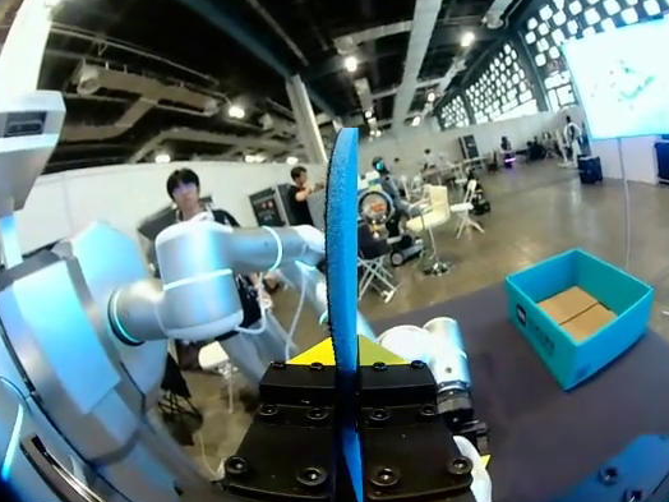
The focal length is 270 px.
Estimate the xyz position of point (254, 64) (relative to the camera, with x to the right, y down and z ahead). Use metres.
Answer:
(-1.694, -3.750, 4.346)

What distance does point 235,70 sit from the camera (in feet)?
14.02

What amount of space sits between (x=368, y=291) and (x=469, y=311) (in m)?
2.37

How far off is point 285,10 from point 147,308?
5288 mm

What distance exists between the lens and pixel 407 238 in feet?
12.16

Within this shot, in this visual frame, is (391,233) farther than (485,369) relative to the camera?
Yes

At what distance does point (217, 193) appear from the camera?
4.30m

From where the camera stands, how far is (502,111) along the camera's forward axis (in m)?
5.85

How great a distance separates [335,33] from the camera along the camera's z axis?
4.39m

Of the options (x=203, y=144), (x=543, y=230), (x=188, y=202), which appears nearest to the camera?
(x=188, y=202)

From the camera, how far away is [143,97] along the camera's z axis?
3315 mm

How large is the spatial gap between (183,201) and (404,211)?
2.78 m

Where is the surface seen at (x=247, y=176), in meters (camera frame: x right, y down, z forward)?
(-1.777, -1.470, 5.085)

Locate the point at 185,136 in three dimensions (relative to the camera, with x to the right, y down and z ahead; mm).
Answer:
(-3496, -2595, 5142)

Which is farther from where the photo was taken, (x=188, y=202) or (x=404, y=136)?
(x=404, y=136)

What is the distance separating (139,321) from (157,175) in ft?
12.33

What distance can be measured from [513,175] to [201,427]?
7847 mm

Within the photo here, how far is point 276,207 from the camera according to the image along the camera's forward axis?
5.06 meters

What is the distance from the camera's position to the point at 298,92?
17.889ft

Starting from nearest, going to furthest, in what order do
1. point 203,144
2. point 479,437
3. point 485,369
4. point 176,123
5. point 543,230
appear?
1. point 479,437
2. point 485,369
3. point 543,230
4. point 176,123
5. point 203,144

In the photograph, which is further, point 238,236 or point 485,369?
point 485,369

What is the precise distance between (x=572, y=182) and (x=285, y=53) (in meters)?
6.83

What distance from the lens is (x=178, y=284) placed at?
354 millimetres
